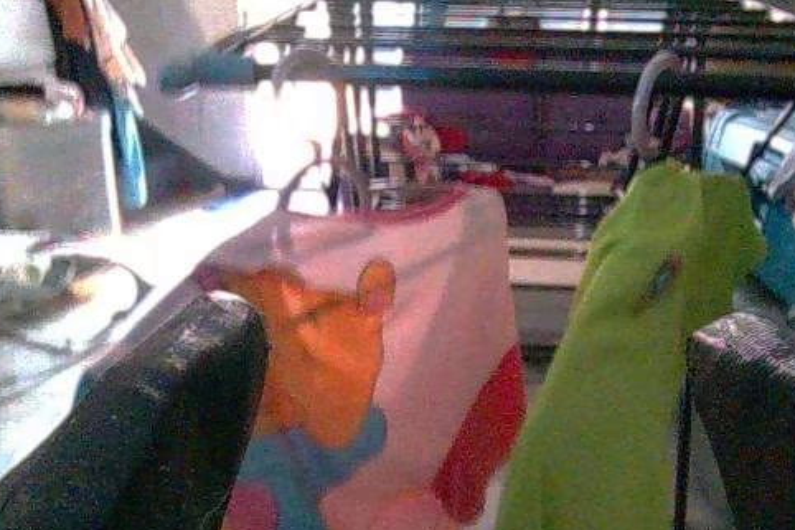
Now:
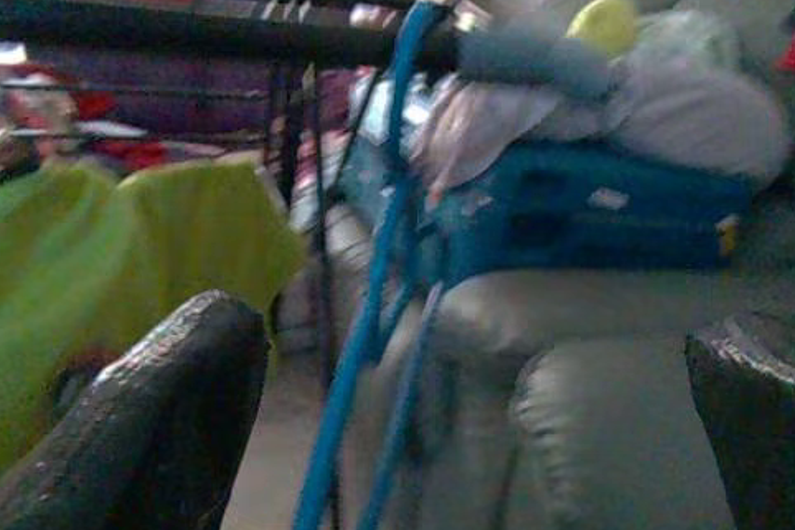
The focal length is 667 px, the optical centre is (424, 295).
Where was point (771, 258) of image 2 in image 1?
out of view
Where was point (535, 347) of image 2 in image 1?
out of view
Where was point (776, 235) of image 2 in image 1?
out of view
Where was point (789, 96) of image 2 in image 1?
out of view
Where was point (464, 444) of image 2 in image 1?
out of view
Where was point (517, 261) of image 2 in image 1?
out of view
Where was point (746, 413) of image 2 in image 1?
on the gripper
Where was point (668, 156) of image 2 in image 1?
out of view
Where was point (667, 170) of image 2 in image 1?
out of view
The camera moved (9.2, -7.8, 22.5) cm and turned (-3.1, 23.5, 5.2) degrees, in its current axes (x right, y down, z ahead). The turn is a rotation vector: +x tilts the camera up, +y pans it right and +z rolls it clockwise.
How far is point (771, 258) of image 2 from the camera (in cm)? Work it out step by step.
Match in image 1: out of view, so can't triangulate
Depth ≈ 92.1 cm
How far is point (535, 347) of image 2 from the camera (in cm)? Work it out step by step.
Match in image 1: out of view, so can't triangulate
Depth ≈ 62.1 cm
